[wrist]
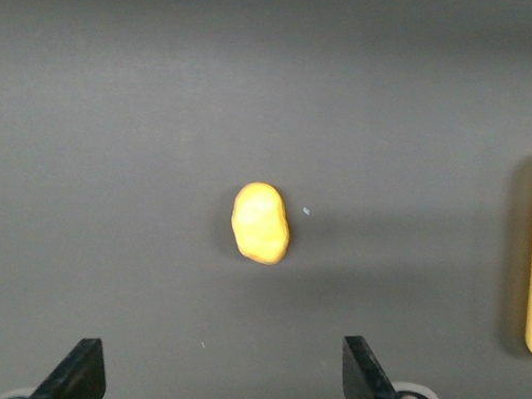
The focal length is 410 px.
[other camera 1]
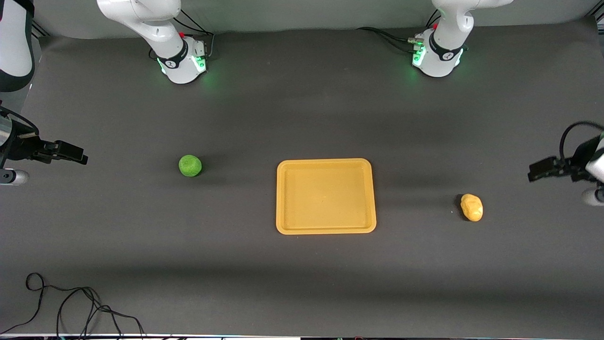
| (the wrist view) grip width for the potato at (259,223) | 6 cm. |
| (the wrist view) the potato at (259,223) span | 9 cm. |
